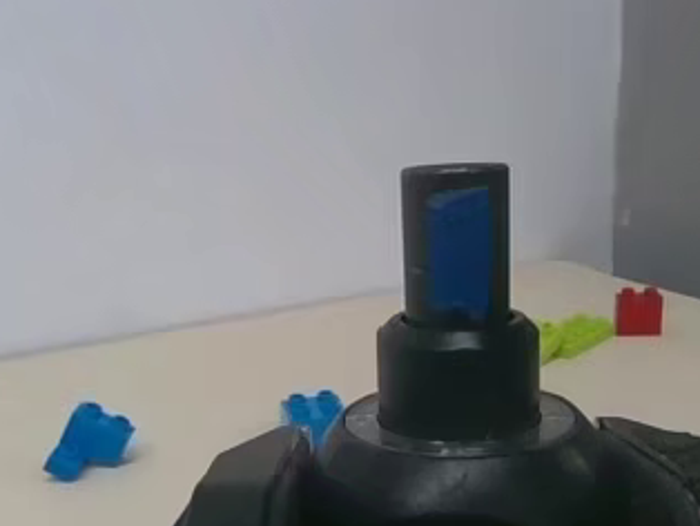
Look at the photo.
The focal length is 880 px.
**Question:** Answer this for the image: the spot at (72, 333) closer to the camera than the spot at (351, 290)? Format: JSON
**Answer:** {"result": true}

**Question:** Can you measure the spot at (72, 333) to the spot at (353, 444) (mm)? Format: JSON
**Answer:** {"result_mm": 602}

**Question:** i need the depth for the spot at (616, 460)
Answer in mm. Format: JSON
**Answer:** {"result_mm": 83}

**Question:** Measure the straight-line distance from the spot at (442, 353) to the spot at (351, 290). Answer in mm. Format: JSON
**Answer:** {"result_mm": 674}

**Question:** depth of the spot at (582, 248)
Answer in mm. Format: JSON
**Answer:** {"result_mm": 861}

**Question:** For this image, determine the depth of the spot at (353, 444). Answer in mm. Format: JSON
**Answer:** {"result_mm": 85}

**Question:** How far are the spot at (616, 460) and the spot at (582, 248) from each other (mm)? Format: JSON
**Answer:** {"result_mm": 805}

